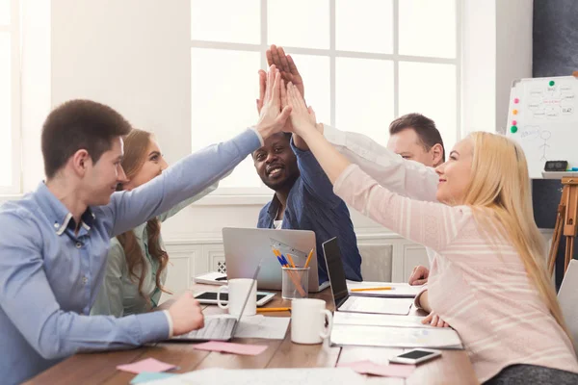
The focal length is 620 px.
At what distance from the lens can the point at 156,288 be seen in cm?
239

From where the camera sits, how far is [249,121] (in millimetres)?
4715

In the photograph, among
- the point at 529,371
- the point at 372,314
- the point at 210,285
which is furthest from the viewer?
the point at 210,285

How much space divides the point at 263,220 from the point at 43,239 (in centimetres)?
151

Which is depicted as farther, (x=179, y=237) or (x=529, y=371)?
(x=179, y=237)

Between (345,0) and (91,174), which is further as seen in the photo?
(345,0)

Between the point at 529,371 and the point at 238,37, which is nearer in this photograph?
the point at 529,371

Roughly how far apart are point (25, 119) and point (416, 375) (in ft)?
12.1

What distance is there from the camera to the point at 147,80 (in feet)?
13.8

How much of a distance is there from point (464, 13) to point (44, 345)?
184 inches

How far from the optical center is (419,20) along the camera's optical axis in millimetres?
5117

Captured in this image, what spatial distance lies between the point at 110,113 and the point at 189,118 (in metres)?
2.73

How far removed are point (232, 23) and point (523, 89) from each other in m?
2.18

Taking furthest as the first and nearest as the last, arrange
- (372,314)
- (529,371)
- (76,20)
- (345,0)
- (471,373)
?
(345,0), (76,20), (372,314), (529,371), (471,373)

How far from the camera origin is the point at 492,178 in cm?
167

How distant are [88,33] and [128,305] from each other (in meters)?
2.47

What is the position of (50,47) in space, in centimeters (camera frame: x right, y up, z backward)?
(-154, 94, -404)

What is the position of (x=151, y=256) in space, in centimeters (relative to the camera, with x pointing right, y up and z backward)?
(-52, -24, -236)

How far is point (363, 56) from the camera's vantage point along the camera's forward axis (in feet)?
16.3

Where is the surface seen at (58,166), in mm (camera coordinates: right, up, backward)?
(-574, 63, -1552)

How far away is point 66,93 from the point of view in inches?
161

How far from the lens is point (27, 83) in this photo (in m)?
4.20

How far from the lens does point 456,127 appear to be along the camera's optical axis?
5.21 m
